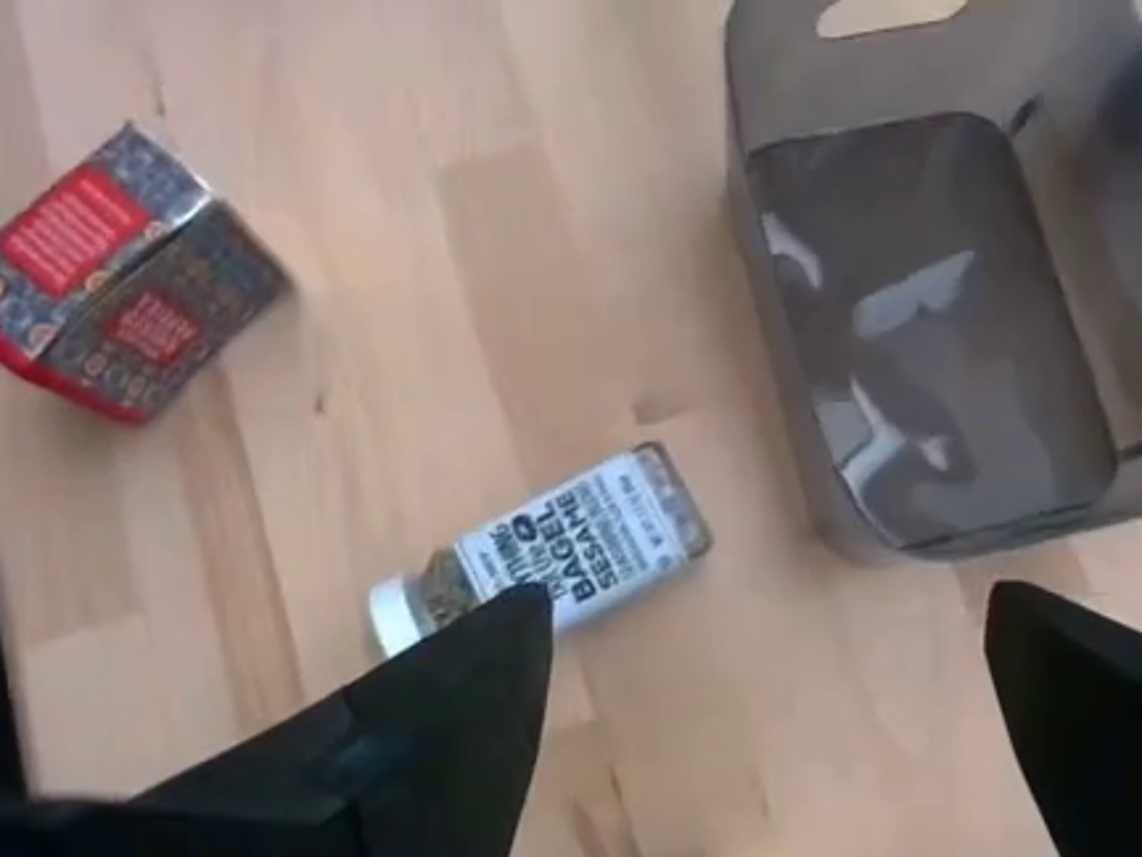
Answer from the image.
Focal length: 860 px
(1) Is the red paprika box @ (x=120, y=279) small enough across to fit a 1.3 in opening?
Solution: no
